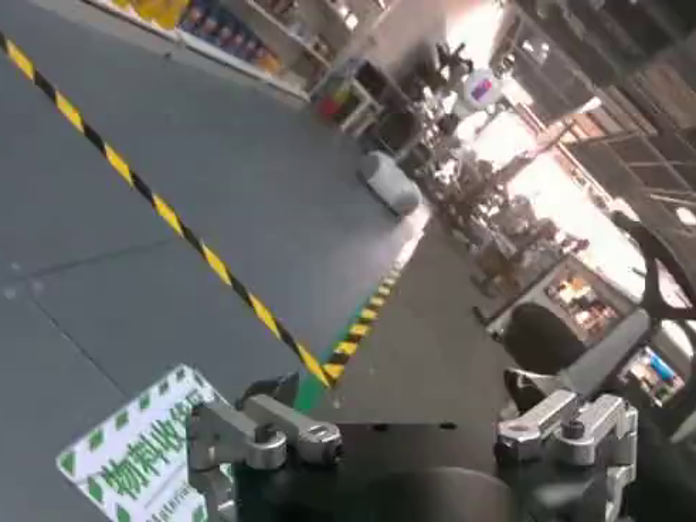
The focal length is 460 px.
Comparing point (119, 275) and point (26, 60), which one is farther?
point (26, 60)

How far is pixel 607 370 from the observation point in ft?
2.17

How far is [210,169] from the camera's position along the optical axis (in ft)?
4.99

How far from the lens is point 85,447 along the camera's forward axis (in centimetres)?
60.5

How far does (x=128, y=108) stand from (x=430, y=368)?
4.321 feet

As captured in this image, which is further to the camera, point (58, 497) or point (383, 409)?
point (383, 409)

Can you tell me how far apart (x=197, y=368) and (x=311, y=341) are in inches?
16.10

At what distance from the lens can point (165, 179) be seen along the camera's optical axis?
1.25 metres

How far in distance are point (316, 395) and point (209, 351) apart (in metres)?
0.28

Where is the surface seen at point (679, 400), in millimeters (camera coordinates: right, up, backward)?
(717, -302, -935)

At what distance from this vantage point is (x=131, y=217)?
1032 millimetres

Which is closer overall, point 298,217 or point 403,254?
point 298,217

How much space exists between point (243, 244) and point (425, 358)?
33.18 inches

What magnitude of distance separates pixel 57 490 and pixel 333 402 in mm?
626

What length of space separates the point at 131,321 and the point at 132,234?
0.24 metres

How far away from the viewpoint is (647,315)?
2.163 ft

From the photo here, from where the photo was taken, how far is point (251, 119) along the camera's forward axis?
229.4 centimetres

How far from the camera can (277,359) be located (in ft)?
3.45

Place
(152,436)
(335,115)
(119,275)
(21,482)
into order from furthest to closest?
(335,115), (119,275), (152,436), (21,482)

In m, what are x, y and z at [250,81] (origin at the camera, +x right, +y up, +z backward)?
(-0.597, 1.101, -2.898)

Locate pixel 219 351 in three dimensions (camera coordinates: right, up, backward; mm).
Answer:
(-252, -177, -926)

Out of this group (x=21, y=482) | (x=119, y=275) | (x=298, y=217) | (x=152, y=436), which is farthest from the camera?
(x=298, y=217)

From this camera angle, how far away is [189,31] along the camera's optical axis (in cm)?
225.7
